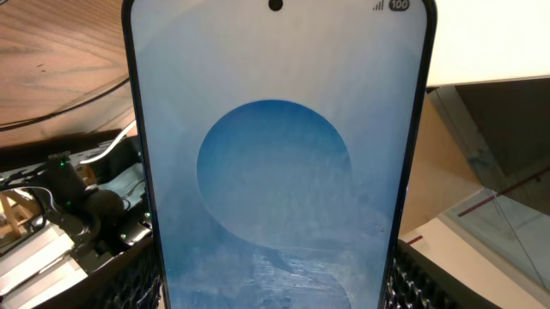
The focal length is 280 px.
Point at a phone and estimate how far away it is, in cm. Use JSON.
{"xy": [279, 81], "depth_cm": 7.1}
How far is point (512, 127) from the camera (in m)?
0.847
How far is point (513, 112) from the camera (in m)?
0.813
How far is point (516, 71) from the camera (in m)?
0.535
